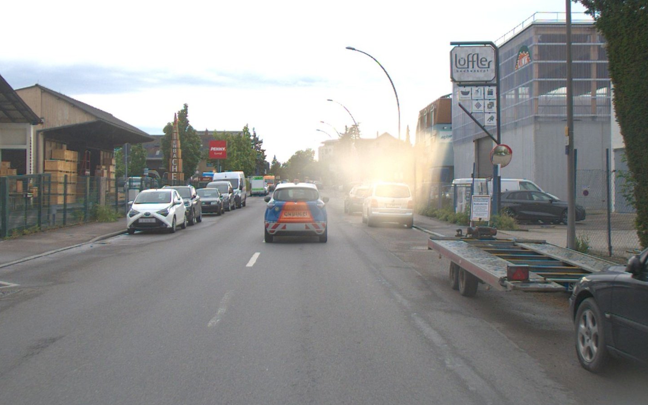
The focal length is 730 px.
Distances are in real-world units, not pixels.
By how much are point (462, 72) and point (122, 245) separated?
43.8 ft

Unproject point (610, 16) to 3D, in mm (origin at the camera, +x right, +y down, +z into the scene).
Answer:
(5235, -3241, 13343)

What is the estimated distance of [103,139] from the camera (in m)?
59.2

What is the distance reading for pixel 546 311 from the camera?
9.13 m

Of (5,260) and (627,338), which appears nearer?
(627,338)

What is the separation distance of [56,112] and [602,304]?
44689 millimetres

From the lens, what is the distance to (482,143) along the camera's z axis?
223 ft

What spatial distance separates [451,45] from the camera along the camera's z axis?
26.1 metres

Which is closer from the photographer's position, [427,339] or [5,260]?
[427,339]

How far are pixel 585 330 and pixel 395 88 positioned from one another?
136 ft

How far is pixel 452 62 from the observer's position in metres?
26.0

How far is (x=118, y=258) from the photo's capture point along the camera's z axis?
1615cm

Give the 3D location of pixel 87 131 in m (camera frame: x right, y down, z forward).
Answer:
(-16.55, -4.75, 50.59)

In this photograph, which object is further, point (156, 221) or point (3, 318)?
point (156, 221)

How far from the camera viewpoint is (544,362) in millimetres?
6559

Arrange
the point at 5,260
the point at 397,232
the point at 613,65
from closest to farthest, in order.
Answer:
the point at 613,65
the point at 5,260
the point at 397,232

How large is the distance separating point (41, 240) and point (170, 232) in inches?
222

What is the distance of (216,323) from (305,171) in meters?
10.9

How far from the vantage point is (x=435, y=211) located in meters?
34.3

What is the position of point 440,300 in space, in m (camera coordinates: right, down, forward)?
(1.60, 1.28, 10.10)

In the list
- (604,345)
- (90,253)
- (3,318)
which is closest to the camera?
(604,345)

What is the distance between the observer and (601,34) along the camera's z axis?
14.0 m

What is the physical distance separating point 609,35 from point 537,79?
39.8m
